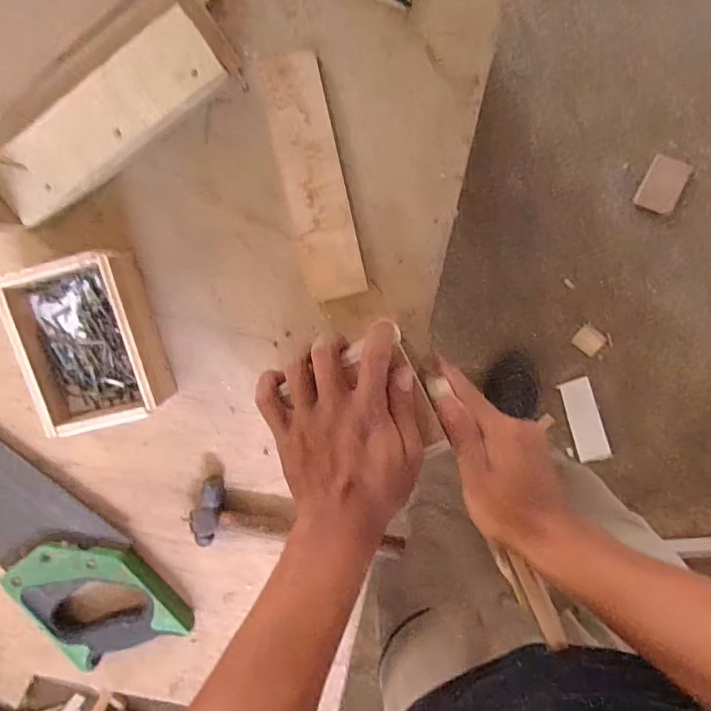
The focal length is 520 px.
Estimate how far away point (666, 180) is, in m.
1.10
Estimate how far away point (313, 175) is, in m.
0.40
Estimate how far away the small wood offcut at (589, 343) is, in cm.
119.5
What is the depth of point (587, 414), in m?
1.22
